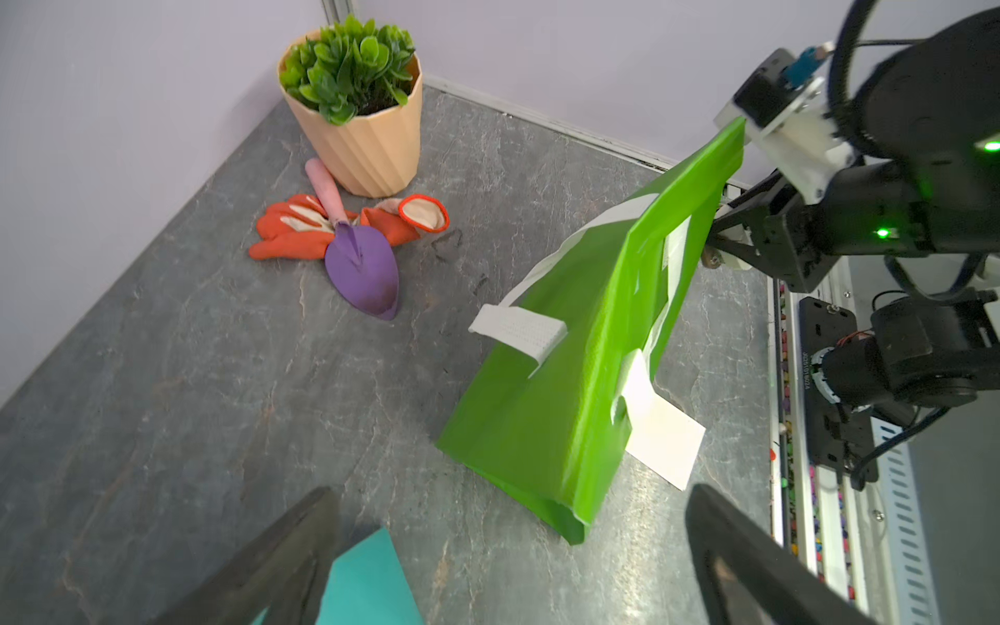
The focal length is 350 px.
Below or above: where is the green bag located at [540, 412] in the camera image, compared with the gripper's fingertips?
above

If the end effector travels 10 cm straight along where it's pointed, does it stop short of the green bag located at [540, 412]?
no

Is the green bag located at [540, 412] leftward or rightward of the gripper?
right

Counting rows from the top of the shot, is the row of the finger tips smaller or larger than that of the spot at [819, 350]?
larger

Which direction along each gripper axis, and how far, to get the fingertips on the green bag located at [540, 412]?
right: 1.7 cm, then down: 2.4 cm, then forward: 6.1 cm

